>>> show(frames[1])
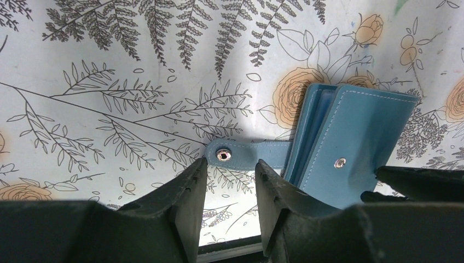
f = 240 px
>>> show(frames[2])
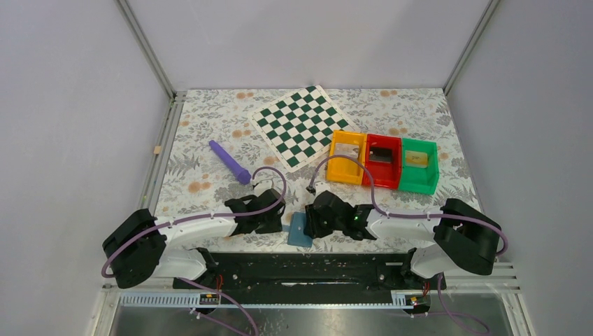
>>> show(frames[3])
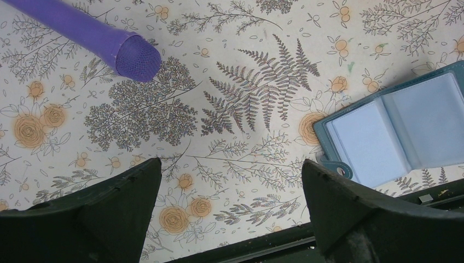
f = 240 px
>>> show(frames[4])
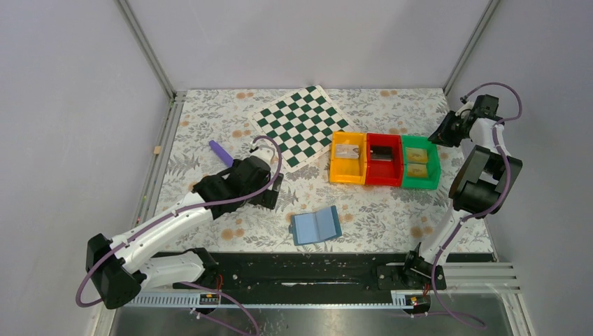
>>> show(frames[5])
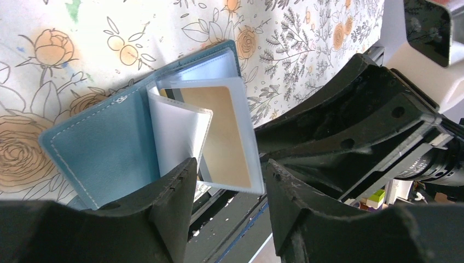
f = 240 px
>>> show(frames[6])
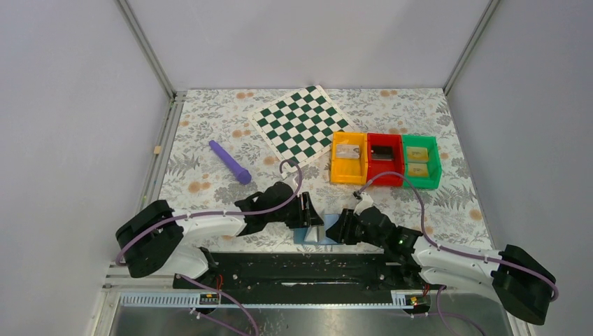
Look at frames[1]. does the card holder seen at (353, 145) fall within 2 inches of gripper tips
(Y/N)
N
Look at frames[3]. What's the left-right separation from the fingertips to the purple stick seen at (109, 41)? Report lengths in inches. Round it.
left 5
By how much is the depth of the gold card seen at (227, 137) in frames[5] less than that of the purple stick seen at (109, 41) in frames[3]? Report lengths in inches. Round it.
3
